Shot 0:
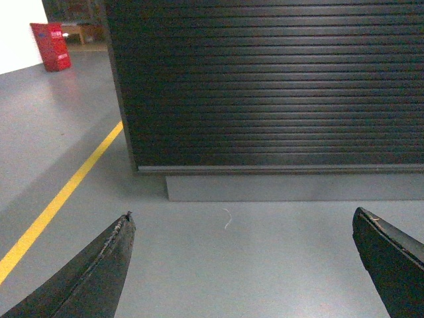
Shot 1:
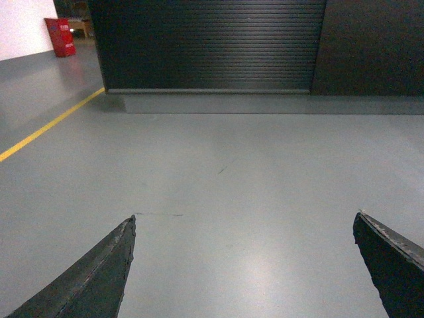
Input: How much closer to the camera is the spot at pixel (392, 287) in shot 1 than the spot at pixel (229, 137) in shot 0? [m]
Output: 0.736 m.
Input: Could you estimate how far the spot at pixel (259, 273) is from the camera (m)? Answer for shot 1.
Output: About 0.768 m.
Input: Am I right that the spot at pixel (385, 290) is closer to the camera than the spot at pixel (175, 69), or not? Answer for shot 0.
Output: Yes.
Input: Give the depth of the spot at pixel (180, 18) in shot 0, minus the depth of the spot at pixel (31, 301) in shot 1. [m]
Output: 0.604 m.
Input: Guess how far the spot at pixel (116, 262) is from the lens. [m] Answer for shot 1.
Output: About 0.083 m.
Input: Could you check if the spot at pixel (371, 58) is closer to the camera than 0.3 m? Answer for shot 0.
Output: No.
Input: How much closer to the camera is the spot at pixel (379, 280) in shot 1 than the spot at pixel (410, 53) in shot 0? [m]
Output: 0.607 m.
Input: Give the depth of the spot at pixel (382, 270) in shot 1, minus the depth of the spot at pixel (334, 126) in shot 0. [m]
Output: -0.702 m.
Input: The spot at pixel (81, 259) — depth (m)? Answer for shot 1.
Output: About 0.078 m.
